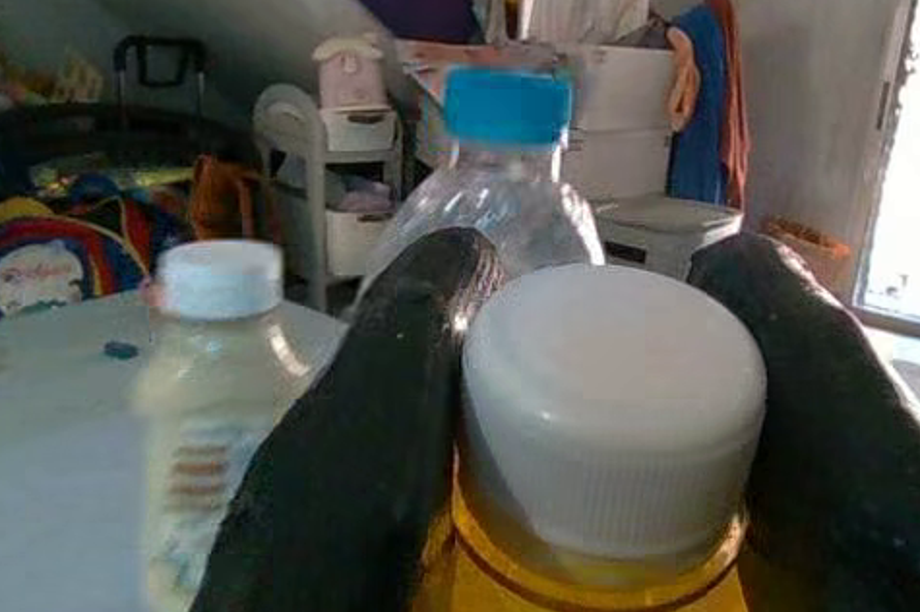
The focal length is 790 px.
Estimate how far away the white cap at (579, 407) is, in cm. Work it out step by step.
Physical size: about 2.5 cm
Edges: (467, 392), (758, 433)
Size in the image = sqrt((758 - 467)^2 + (433 - 392)^2) = 294 px
Depth = focal length * physical size / size in the image = 790 * 2.5 / 294 = 6.7 cm
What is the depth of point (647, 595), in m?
0.07
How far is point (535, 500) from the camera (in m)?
0.07
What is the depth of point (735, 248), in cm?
8.8
